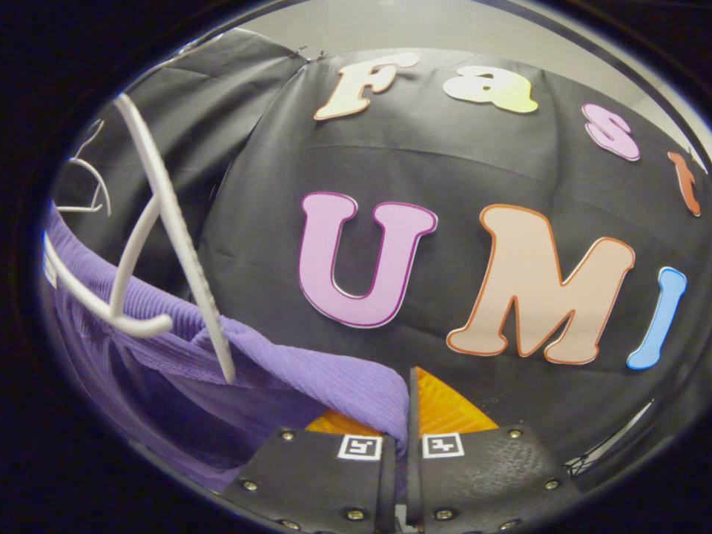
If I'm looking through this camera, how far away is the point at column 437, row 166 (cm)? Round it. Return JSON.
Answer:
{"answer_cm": 40}
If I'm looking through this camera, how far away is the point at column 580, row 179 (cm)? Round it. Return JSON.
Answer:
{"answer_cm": 28}
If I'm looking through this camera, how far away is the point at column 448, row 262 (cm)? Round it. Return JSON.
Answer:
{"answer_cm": 39}
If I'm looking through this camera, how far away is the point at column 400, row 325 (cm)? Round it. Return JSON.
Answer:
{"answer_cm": 44}
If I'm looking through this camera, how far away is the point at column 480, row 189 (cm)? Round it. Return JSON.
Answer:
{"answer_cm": 36}
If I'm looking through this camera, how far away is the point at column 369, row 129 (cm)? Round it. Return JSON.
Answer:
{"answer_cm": 48}
